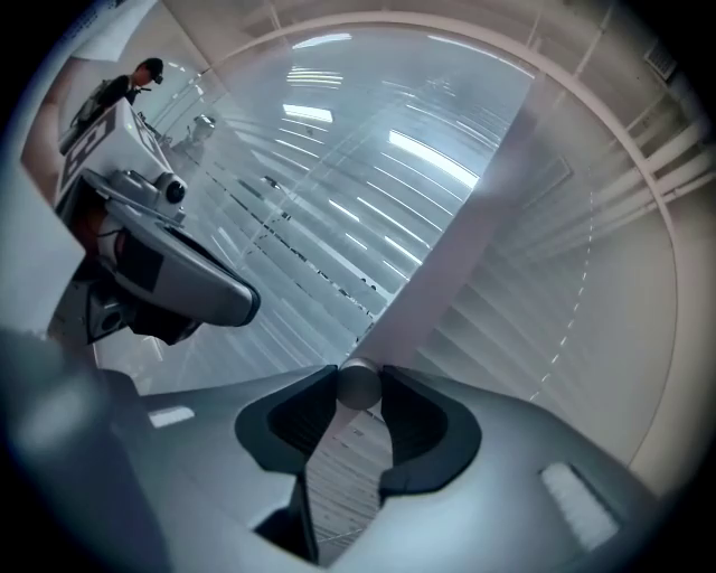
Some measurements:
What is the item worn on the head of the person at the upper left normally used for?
A cap is normally used to shade the face and eyes and to cover the head.

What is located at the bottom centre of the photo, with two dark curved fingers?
A robotic gripper

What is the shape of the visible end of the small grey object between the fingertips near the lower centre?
The visible end of the object is rounded.

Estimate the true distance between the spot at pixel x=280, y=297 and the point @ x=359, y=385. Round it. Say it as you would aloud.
Eleven centimetres

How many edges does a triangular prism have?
Nine edges

